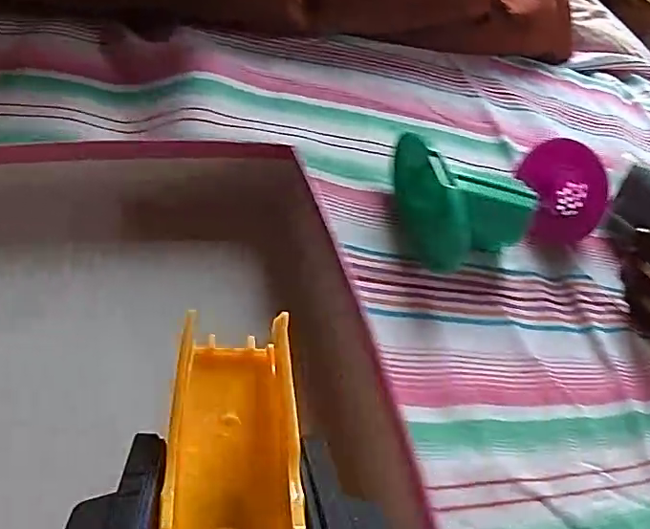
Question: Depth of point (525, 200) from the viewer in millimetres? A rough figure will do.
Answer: 265 millimetres

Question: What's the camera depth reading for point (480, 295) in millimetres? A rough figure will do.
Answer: 261 millimetres

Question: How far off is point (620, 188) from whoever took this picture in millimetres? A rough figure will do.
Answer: 335 millimetres

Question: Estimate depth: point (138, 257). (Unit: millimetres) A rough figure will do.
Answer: 207 millimetres

